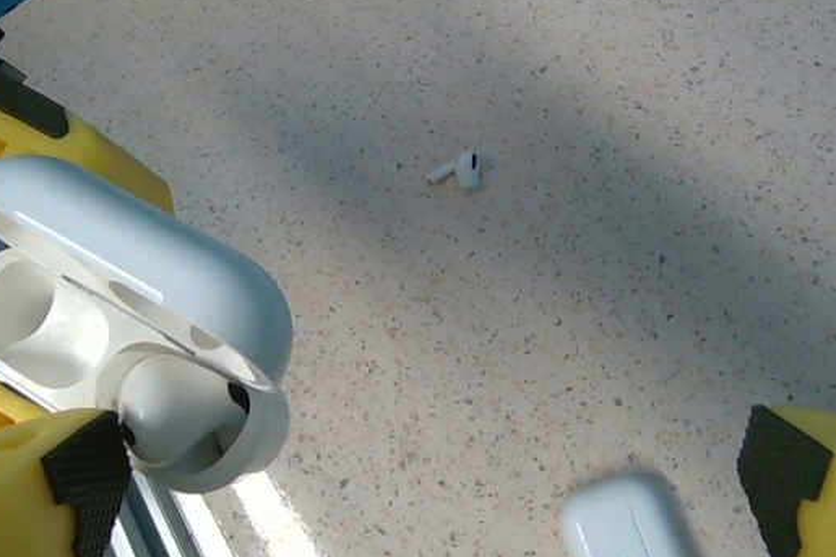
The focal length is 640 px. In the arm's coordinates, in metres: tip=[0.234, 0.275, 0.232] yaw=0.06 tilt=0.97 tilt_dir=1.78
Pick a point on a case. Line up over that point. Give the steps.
Case: pixel (114, 314)
Spot straight below the gripper: (541, 508)
Offset right in the picture ~ -0.052 m
Offset up in the picture ~ 0.021 m
Picture right, in the arm's axes = (cos(yaw), sin(yaw)) = (cos(0.06), sin(0.06)) = (0.998, 0.060)
Picture up, in the arm's axes = (-sin(yaw), cos(yaw)) = (-0.060, 0.998)
Move = offset right * picture right + offset up * picture up = -0.052 * (0.998, 0.060) + 0.021 * (-0.060, 0.998) = (-0.053, 0.018) m
Goal = tip + move = (0.234, 0.275) + (-0.053, 0.018) = (0.181, 0.293) m
Length of the move = sqrt((-0.053)**2 + 0.018**2) = 0.056 m
Lined up before the move (within 0.02 m)? 0.056 >= 0.02, so no
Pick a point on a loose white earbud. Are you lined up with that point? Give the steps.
Loose white earbud: pixel (456, 168)
Spot straight below the gripper: (541, 508)
Offset right in the picture ~ -0.030 m
Offset up in the picture ~ 0.173 m
Picture right, in the arm's axes = (cos(yaw), sin(yaw)) = (cos(0.06), sin(0.06)) = (0.998, 0.060)
Picture up, in the arm's axes = (-sin(yaw), cos(yaw)) = (-0.060, 0.998)
Move = offset right * picture right + offset up * picture up = -0.030 * (0.998, 0.060) + 0.173 * (-0.060, 0.998) = (-0.040, 0.171) m
Goal = tip + move = (0.234, 0.275) + (-0.040, 0.171) = (0.194, 0.446) m
Length of the move = sqrt((-0.040)**2 + 0.171**2) = 0.176 m
Lined up (within 0.02 m)? 0.176 >= 0.02, so no
